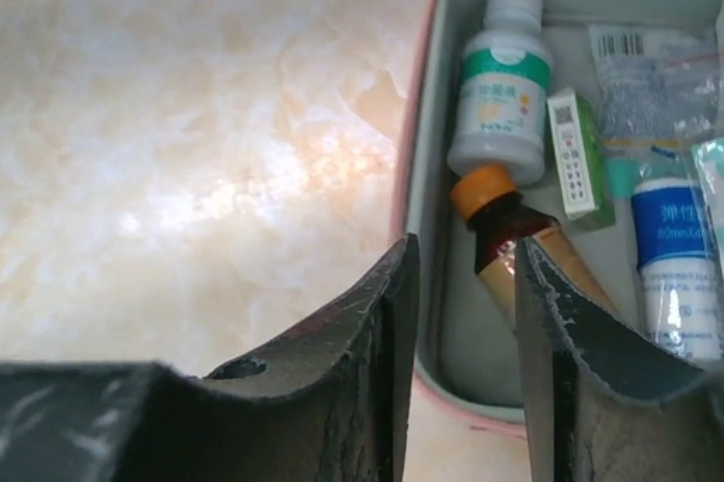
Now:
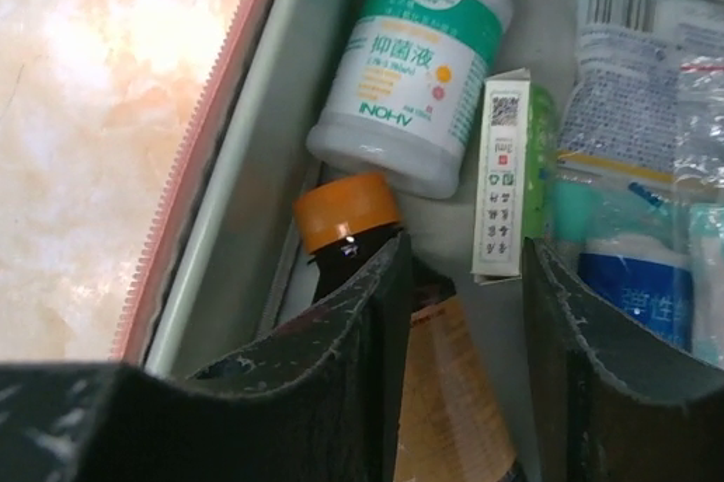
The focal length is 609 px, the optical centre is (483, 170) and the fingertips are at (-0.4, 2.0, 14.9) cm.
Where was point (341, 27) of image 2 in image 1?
[451, 89]
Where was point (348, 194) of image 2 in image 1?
[482, 178]
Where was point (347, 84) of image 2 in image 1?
[469, 116]
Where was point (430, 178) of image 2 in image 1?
[529, 162]
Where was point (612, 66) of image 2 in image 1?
[622, 80]
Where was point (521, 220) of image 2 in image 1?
[588, 176]
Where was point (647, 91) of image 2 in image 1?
[649, 90]
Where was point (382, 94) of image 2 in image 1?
[492, 116]
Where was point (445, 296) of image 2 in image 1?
[553, 228]
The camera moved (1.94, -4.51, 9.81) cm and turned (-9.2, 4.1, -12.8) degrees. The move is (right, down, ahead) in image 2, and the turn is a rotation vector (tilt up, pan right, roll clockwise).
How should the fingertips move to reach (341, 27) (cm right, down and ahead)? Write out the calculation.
In image 1: (451, 89)
Lens distortion: small
With the camera's turn undone = (451, 89) rotated by (9.2, -4.1, 12.8) degrees = (436, -24)
Shift in x = 436 - 341 = 95 px
Pixels from centre = 436 - 483 = -47 px
Depth = (focal length * move right - pixels from centre * move ahead) / shift = (609 * 1.94 - (-47) * 9.81) / 95 = (1181.46 - (-461.07)) / 95 = 1642.53 / 95 = 17.3 cm
Right of the camera = (x - centre x) * depth / focal length = (341 - 483) * 17.3 / 609 = -4.0 cm
Down from the camera = (y - centre y) * depth / focal length = (27 - 170) * 17.3 / 609 = -4.1 cm
Offset = (right, down, depth) - fingertips = (-4.0, -4.1, 17.3) - (-0.4, 2.0, 14.9) = (-3.6, -6.1, 2.4) cm
Between the fingers? no
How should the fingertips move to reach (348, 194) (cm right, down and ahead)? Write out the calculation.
In image 1: (482, 178)
Lens distortion: small
With the camera's turn undone = (482, 178) rotated by (9.2, -4.1, 12.8) degrees = (448, 75)
Shift in y = 75 - 194 = -119 px
Pixels from centre = 75 - 170 = -95 px
Depth = (focal length * move down - pixels from centre * move ahead) / shift = (609 * (-4.51) - (-95) * 9.81) / (-119) = (-2746.59 - (-931.95)) / (-119) = -1814.64 / (-119) = 15.2 cm
Right of the camera = (x - centre x) * depth / focal length = (348 - 483) * 15.2 / 609 = -3.4 cm
Down from the camera = (y - centre y) * depth / focal length = (194 - 170) * 15.2 / 609 = 0.6 cm
Offset = (right, down, depth) - fingertips = (-3.4, 0.6, 15.2) - (-0.4, 2.0, 14.9) = (-3.0, -1.4, 0.3) cm
Between the fingers? maybe
